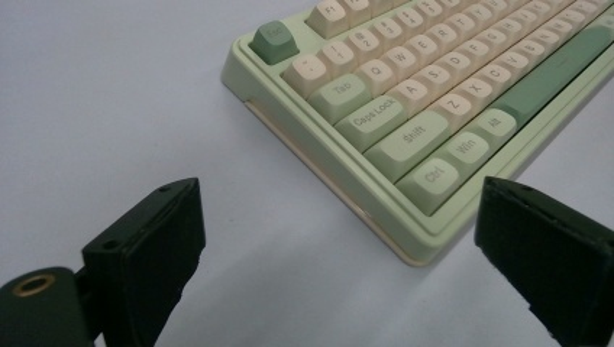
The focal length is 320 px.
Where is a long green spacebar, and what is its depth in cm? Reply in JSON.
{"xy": [532, 93], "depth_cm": 15.9}
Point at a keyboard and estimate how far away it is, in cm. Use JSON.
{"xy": [416, 94], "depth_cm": 14.9}
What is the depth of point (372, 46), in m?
0.163
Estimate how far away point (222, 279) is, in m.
0.126
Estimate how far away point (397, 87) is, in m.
0.152
